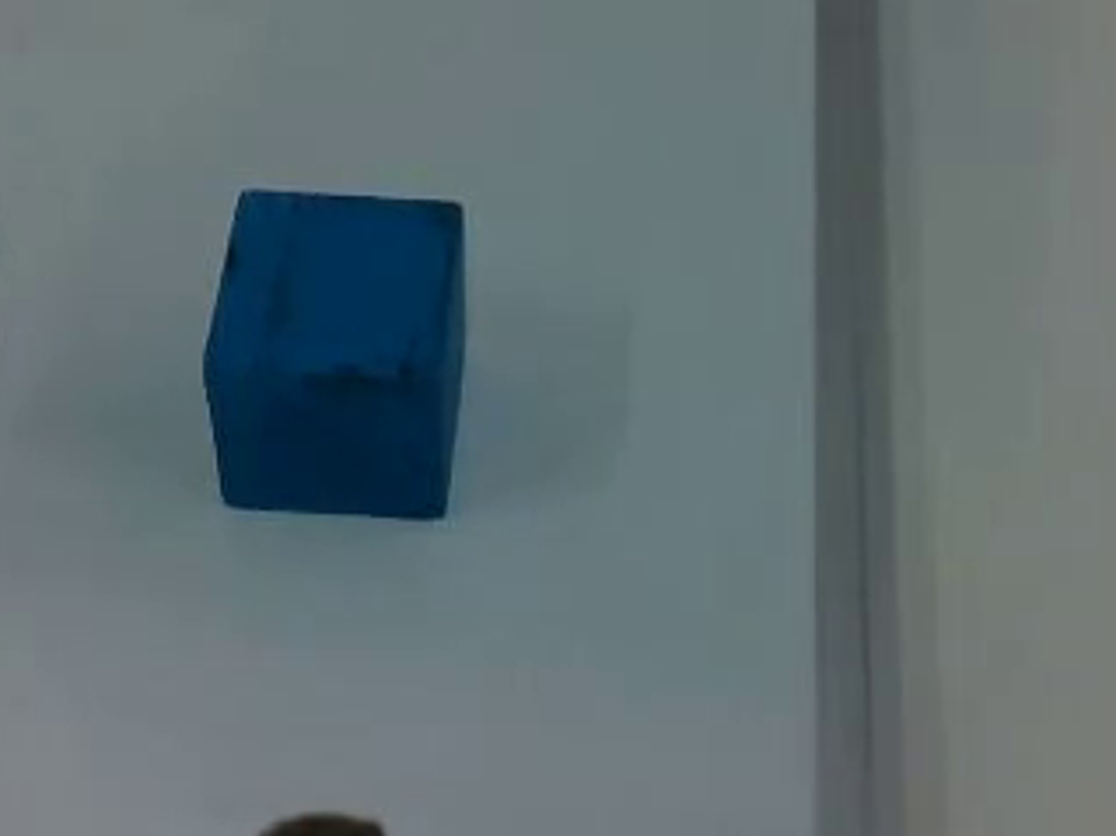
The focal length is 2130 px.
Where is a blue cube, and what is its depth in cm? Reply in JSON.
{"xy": [337, 323], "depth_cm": 42.4}
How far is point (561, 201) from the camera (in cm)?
51.3
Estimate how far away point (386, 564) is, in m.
0.45
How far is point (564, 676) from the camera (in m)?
0.43
